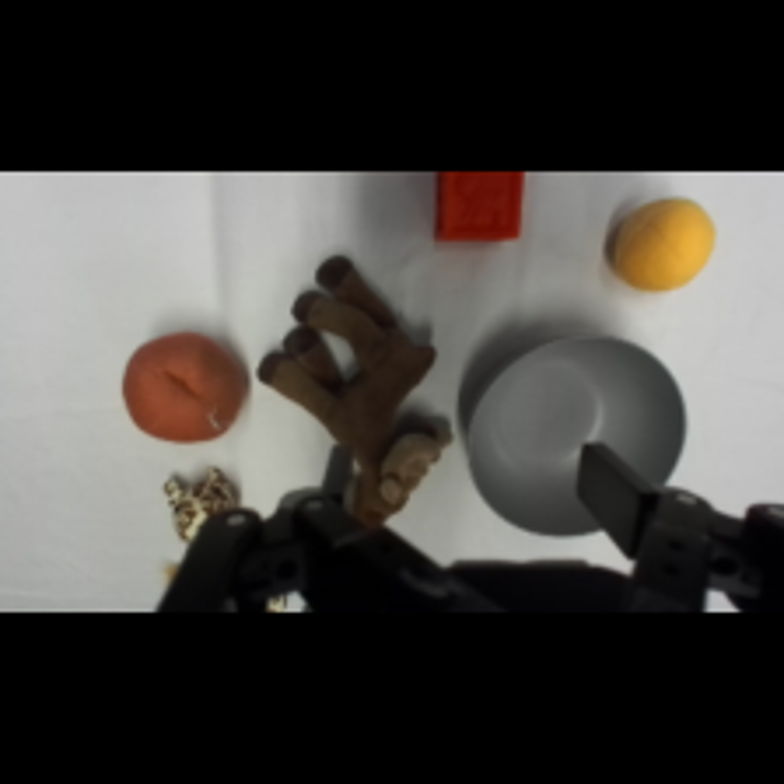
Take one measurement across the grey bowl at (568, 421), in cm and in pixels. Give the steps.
Actual size ≈ 17.5 cm
Opposite edges: (485, 493), (663, 369)
Apparent size = sqrt((663 - 485)^2 + (493 - 369)^2) = 217 px
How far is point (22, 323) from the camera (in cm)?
37.1
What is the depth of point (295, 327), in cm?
37.5
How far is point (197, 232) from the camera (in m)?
0.35
